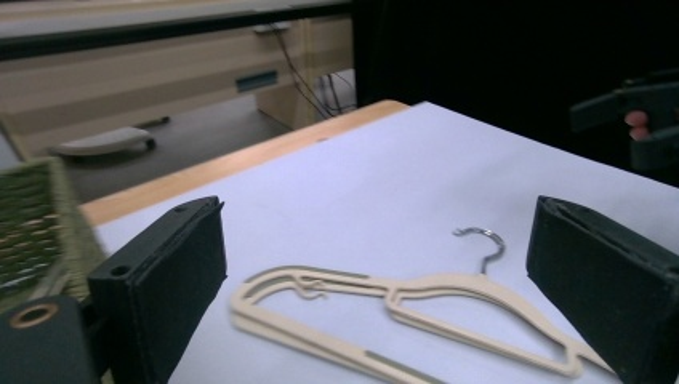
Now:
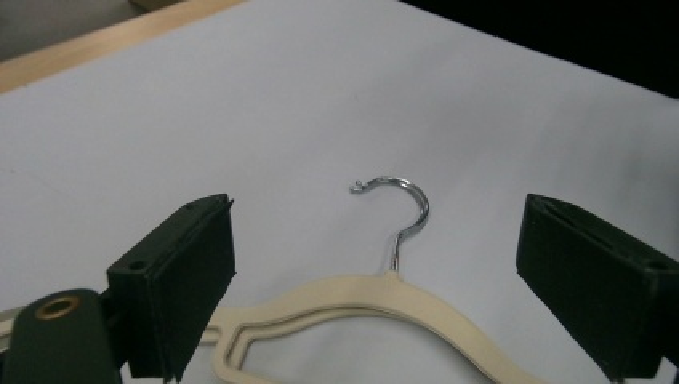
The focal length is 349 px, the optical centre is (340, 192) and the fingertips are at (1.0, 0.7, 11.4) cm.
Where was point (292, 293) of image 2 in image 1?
[424, 277]
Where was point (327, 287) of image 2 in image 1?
[443, 277]
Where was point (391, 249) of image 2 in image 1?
[480, 264]
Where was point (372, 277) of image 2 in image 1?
[470, 276]
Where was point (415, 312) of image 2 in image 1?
[498, 295]
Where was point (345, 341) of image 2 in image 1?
[455, 307]
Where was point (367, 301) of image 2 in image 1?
[468, 286]
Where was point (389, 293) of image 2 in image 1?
[481, 284]
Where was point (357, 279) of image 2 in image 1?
[461, 275]
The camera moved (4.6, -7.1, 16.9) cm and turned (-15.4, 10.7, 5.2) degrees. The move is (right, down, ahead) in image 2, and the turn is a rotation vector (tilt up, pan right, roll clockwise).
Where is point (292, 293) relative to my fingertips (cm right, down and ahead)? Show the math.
Same point in image 1: (424, 277)
Lens distortion: small
Without the rotation = (424, 277) rotated by (15.4, -10.7, -5.2) degrees = (359, 176)
Shift in y = 176 - 293 = -117 px
Pixels from centre = 176 - 192 = -16 px
Depth = (focal length * move down - pixels from centre * move ahead) / shift = (349 * (-7.1) - (-16) * 16.9) / (-117) = (-2477.9 - (-270.4)) / (-117) = -2207.5 / (-117) = 18.9 cm
Right of the camera = (x - centre x) * depth / focal length = (292 - 340) * 18.9 / 349 = -2.6 cm
Down from the camera = (y - centre y) * depth / focal length = (293 - 192) * 18.9 / 349 = 5.5 cm
From the fingertips = (right, down, depth) - fingertips = (-2.6, 5.5, 18.9) - (1.0, 0.7, 11.4) = (-3.6, 4.8, 7.5) cm
If I closed now, would that point be between the fingertips? no
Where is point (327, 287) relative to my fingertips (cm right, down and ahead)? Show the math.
Same point in image 1: (443, 277)
Lens distortion: small
Without the rotation = (443, 277) rotated by (15.4, -10.7, -5.2) degrees = (376, 174)
Shift in y = 174 - 287 = -113 px
Pixels from centre = 174 - 192 = -18 px
Depth = (focal length * move down - pixels from centre * move ahead) / shift = (349 * (-7.1) - (-18) * 16.9) / (-113) = (-2477.9 - (-304.2)) / (-113) = -2173.7 / (-113) = 19.2 cm
Right of the camera = (x - centre x) * depth / focal length = (327 - 340) * 19.2 / 349 = -0.7 cm
Down from the camera = (y - centre y) * depth / focal length = (287 - 192) * 19.2 / 349 = 5.2 cm
From the fingertips = (right, down, depth) - fingertips = (-0.7, 5.2, 19.2) - (1.0, 0.7, 11.4) = (-1.7, 4.5, 7.8) cm
If I closed now, would that point be between the fingertips? no
